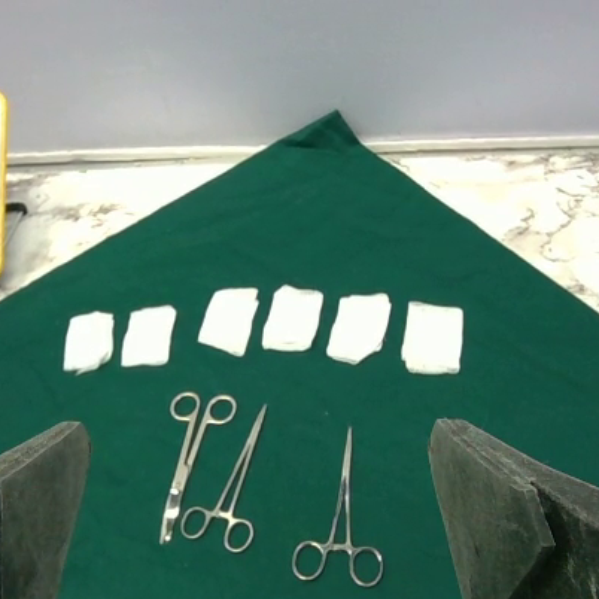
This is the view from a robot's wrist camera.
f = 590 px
### Which direction in the camera image, left or right, would you advise sending the gripper so it ends up nearer the thin silver instrument at (197, 425)?
Left.

### In a Ken Burns effect going from the thin silver instrument at (197, 425) to the scissors at (346, 544), does the view drift left or right?
Right.

